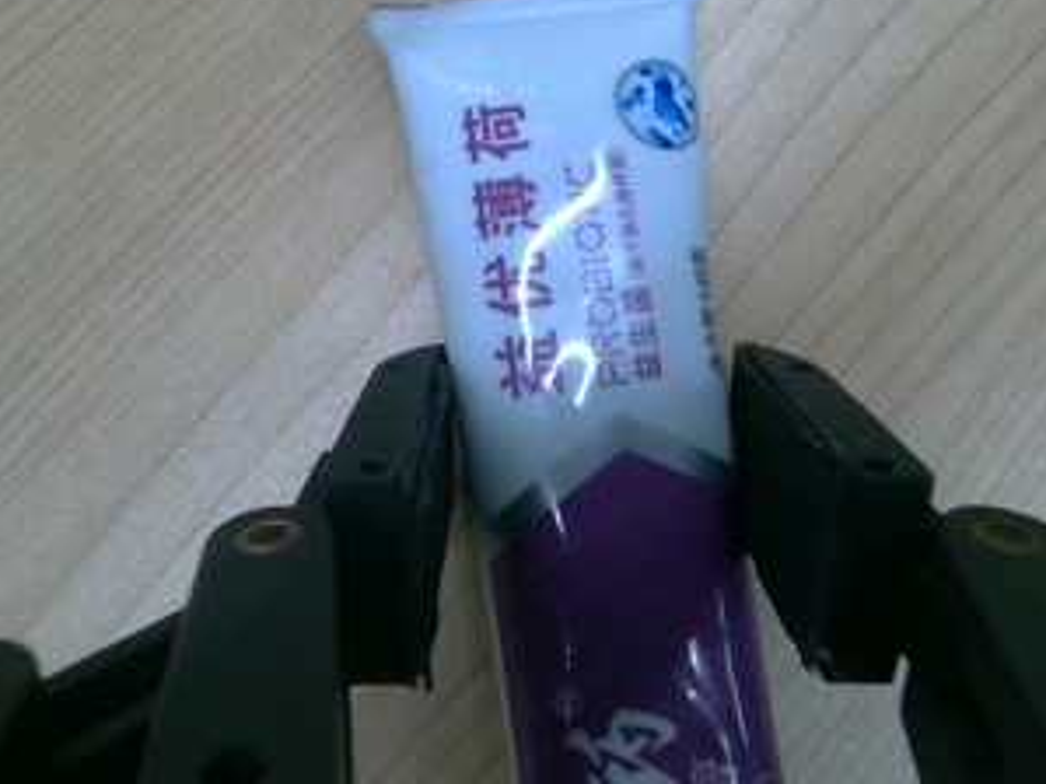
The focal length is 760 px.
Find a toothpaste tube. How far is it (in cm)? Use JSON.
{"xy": [543, 75], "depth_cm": 9.6}
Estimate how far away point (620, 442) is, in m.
0.079
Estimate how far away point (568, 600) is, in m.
0.078
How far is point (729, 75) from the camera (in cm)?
11.1
